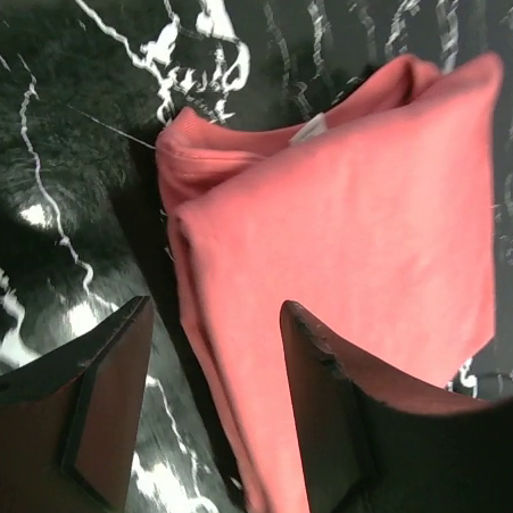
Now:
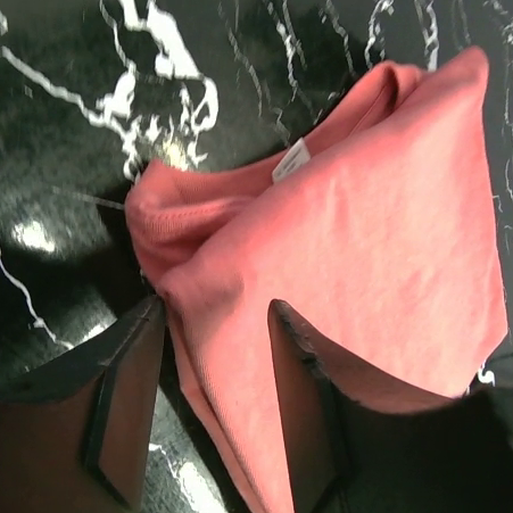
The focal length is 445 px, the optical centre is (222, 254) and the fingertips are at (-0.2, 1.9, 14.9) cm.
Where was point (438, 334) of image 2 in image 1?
[428, 322]
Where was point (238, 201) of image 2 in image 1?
[256, 157]
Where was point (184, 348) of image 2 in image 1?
[188, 279]
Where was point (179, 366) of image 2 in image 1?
[180, 298]
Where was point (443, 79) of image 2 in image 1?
[458, 78]
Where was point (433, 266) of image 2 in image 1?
[430, 254]
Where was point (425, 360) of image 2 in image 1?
[414, 343]
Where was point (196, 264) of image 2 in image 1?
[211, 201]
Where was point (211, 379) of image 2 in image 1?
[210, 314]
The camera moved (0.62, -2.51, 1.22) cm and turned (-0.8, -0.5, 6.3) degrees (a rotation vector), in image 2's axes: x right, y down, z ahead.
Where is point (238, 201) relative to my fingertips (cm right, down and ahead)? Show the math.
In image 1: (256, 157)
Lens distortion: small
With the camera's turn undone = (256, 157) rotated by (0.8, 0.5, -6.3) degrees = (249, 147)
Shift in y = 147 - 201 = -54 px
Pixels from centre = 147 - 254 = -107 px
Depth = (focal length * move down - pixels from centre * move ahead) / shift = (445 * (-2.51) - (-107) * 1.22) / (-54) = (-1116.95 - (-130.54)) / (-54) = -986.41 / (-54) = 18.3 cm
Right of the camera = (x - centre x) * depth / focal length = (238 - 222) * 18.3 / 445 = 0.7 cm
Down from the camera = (y - centre y) * depth / focal length = (201 - 254) * 18.3 / 445 = -2.2 cm
Offset = (right, down, depth) - fingertips = (0.7, -2.2, 18.3) - (-0.2, 1.9, 14.9) = (0.9, -4.1, 3.4) cm
Would the fingertips close on that exact spot? no
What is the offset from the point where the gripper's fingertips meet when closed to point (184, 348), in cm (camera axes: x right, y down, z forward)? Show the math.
In image 1: (188, 279)
Lens distortion: small
With the camera's turn undone = (188, 279) rotated by (0.8, 0.5, -6.3) degrees = (195, 276)
Shift in y = 276 - 348 = -72 px
Pixels from centre = 276 - 254 = 22 px
Depth = (focal length * move down - pixels from centre * move ahead) / shift = (445 * (-2.51) - 22 * 1.22) / (-72) = (-1116.95 - 26.84) / (-72) = -1143.79 / (-72) = 15.9 cm
Right of the camera = (x - centre x) * depth / focal length = (184 - 222) * 15.9 / 445 = -1.4 cm
Down from the camera = (y - centre y) * depth / focal length = (348 - 254) * 15.9 / 445 = 3.4 cm
Offset = (right, down, depth) - fingertips = (-1.4, 3.4, 15.9) - (-0.2, 1.9, 14.9) = (-1.2, 1.5, 1.0) cm
Would the fingertips close on that exact spot? maybe
